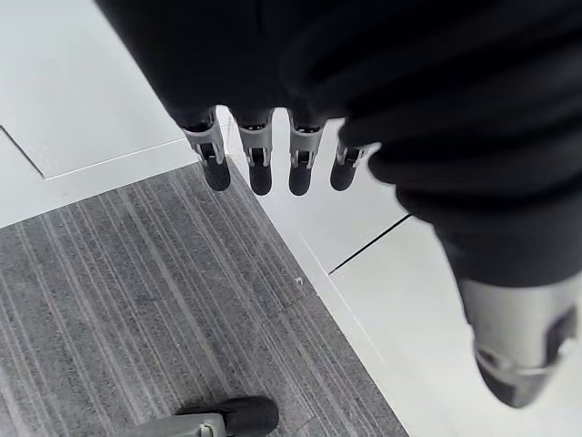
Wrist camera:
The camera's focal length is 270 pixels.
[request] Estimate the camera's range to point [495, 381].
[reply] Approx. 10.6 centimeters
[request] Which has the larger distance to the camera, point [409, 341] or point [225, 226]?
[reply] Point [225, 226]
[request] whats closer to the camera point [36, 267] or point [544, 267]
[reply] Point [544, 267]
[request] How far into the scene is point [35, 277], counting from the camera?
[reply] Approx. 54.7 centimeters
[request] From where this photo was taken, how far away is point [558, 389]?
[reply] Approx. 30.2 centimeters
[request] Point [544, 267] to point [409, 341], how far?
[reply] Approx. 49.1 centimeters
